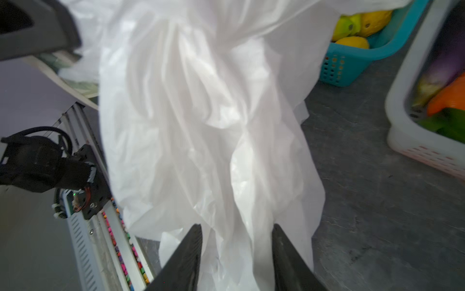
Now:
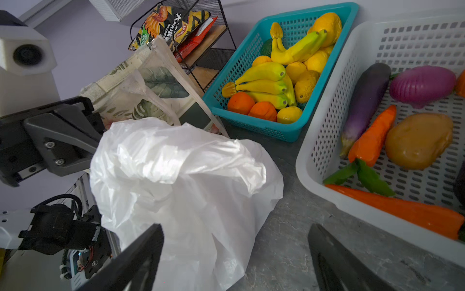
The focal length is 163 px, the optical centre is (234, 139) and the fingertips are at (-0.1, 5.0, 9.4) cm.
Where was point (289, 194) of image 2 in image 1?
[336, 148]
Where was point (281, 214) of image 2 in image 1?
[325, 169]
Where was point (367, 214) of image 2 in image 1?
out of view
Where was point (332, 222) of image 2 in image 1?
[392, 183]
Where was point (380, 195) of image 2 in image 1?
out of view
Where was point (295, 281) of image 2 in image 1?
[341, 241]
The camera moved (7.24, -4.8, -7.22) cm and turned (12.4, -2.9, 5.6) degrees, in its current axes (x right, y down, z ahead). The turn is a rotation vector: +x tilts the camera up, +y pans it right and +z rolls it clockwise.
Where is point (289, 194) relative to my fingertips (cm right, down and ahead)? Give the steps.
In image 1: (336, 148)
Lens distortion: small
Corrected for the turn = (336, 148) rotated by (-12.4, 2.9, -5.6) degrees = (353, 174)
Parallax in x = 353 - 289 = 64 px
Pixels from centre = 353 - 234 = 119 px
Depth = (focal length * move right - pixels from centre * move ahead) / parallax = (163 * 7.24 - 119 * (-7.22)) / 64 = (1180.12 - (-859.18)) / 64 = 2039.3 / 64 = 31.9 cm
Right of the camera: about 10.7 cm
Down from the camera: about 9.9 cm
From the fingertips = (right, down, depth) - fingertips = (10.7, 9.9, 31.9) - (-0.1, 5.0, 9.4) = (10.8, 4.9, 22.5) cm
Between the fingers? no
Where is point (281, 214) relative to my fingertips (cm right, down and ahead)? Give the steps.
In image 1: (325, 169)
Lens distortion: small
Corrected for the turn = (325, 169) rotated by (-12.4, 2.9, -5.6) degrees = (347, 199)
Parallax in x = 347 - 281 = 66 px
Pixels from centre = 347 - 234 = 113 px
Depth = (focal length * move right - pixels from centre * move ahead) / parallax = (163 * 7.24 - 113 * (-7.22)) / 66 = (1180.12 - (-815.86)) / 66 = 1995.98 / 66 = 30.2 cm
Right of the camera: about 8.7 cm
Down from the camera: about 12.9 cm
From the fingertips = (right, down, depth) - fingertips = (8.7, 12.9, 30.2) - (-0.1, 5.0, 9.4) = (8.8, 7.9, 20.8) cm
Between the fingers? no
